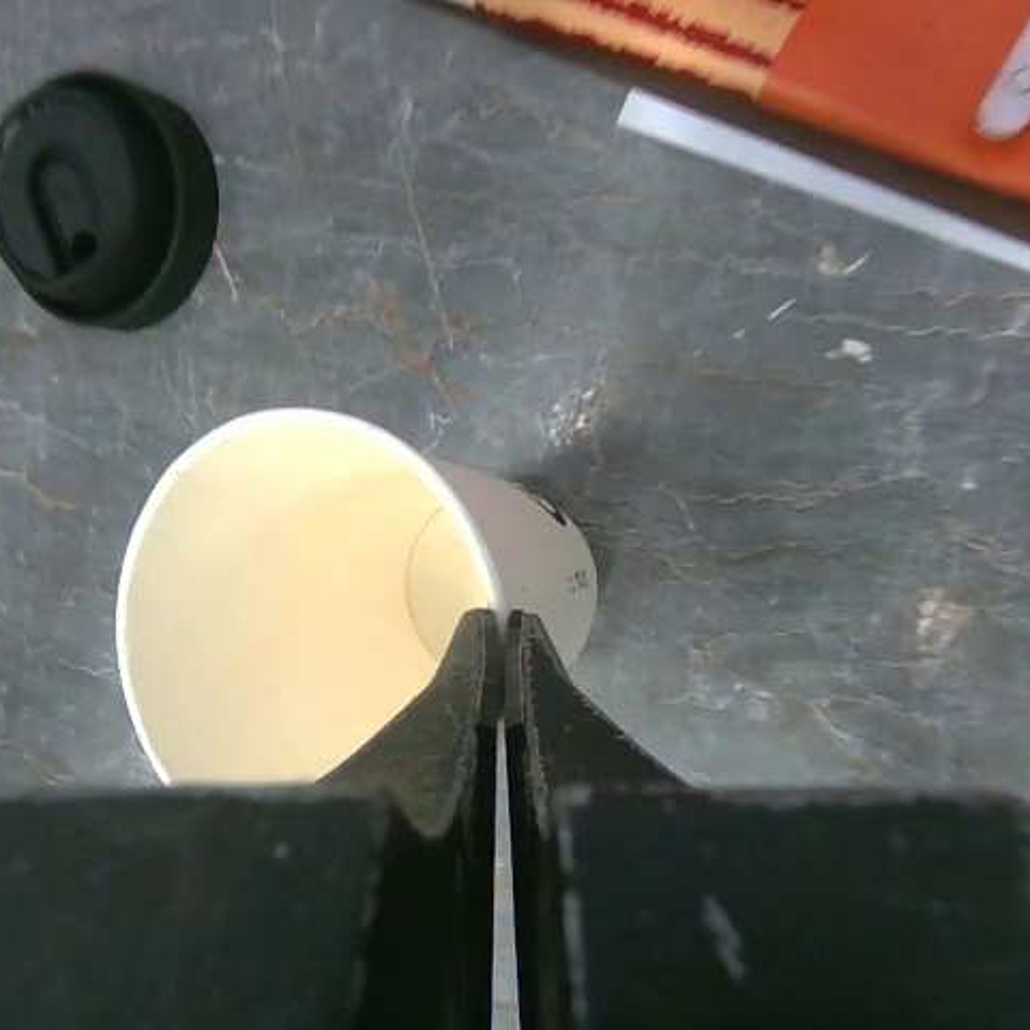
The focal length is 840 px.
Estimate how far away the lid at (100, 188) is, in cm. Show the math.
True size ~ 8.7 cm
Endpoints: (100, 74), (100, 325)
Size in pixels = 325 - 74 = 251 px
Depth = focal length * true size / size in pixels = 840 * 8.7 / 251 = 29.1 cm
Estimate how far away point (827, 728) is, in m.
0.242
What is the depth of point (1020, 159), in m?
0.206
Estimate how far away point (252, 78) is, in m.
0.294
